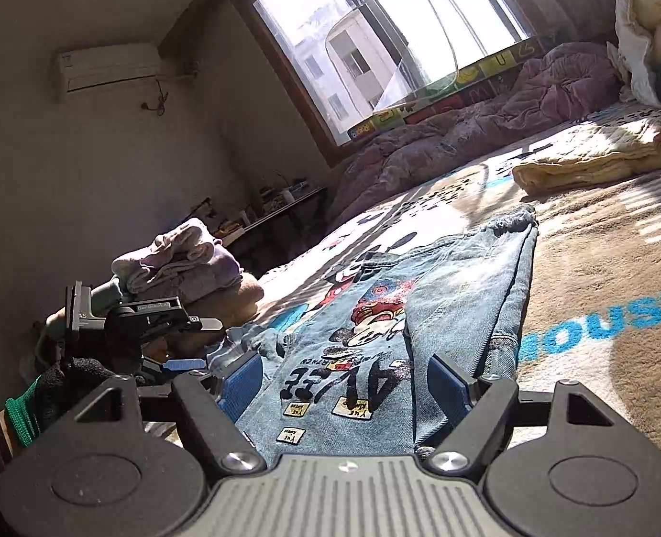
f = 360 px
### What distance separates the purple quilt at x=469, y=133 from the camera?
134.6 cm.

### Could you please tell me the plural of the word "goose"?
Geese

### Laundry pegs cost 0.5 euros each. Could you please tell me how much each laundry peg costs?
0.5 euros

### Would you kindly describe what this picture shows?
A gripper faces a printed denim garment laid on a sunlit bed, with folded cloths, a rumpled quilt and a window around it.

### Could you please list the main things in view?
Denim garment, bed, quilt, folded cloths, window, air conditioner, grippers

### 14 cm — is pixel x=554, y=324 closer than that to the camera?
No.

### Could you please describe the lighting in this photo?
Bright sunlight from the window, with dark shadows elsewhere

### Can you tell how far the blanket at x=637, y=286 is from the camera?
17.8 cm.

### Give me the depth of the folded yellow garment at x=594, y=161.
38.2 cm.

